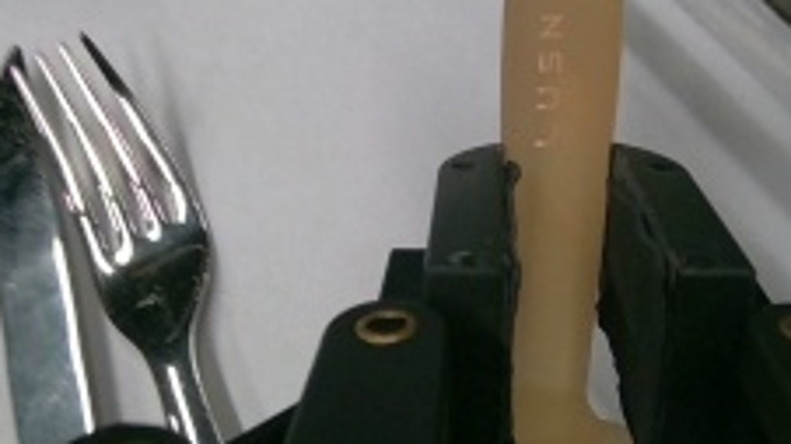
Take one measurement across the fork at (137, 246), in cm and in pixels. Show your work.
True size ≈ 2.4 cm
Edge pixels: (93, 265), (203, 219)
Apparent size = √((203 - 93)² + (265 - 219)²) = 119 px
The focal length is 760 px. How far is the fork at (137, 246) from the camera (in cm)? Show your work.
Distance = focal length · true size / apparent size = 760 · 2.4 / 119 = 15.3 cm
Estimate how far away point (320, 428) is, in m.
0.055
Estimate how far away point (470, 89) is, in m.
0.160
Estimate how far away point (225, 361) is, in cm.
14.0
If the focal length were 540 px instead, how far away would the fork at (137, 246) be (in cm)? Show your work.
Distance = focal length · true size / apparent size = 540 · 2.4 / 119 = 10.9 cm
